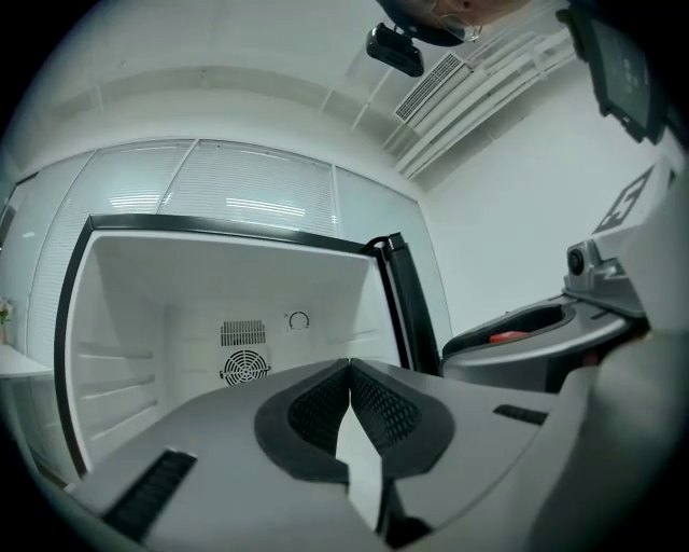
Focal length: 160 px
> Less than 150 centimetres between the lens and the spot at pixel <221, 155>? Reply YES or NO.
YES
> Depth reading at the spot at pixel <473, 166>? A rough figure will do. Say it as you would aloud.
one hundred thirty-six centimetres
> Between the spot at pixel <337, 152> and the spot at pixel <399, 398>, which is at greater depth?
the spot at pixel <337, 152>
> Work out how far the spot at pixel <451, 326> is from the camera's viewpoint. A rough figure will do. Say it as you would aloud.
one hundred forty-three centimetres
> Which of these two is further from the camera: the spot at pixel <273, 368>, the spot at pixel <299, 329>?
the spot at pixel <299, 329>
> How far does the spot at pixel <273, 368> sit from the spot at pixel <451, 326>? A rough figure will do. Say it as you would aloud.
one hundred sixty-nine centimetres
> how far is the spot at pixel <299, 329> from the spot at pixel <399, 398> in real life
A rough figure will do. Say it as you would aloud.
thirty-two centimetres
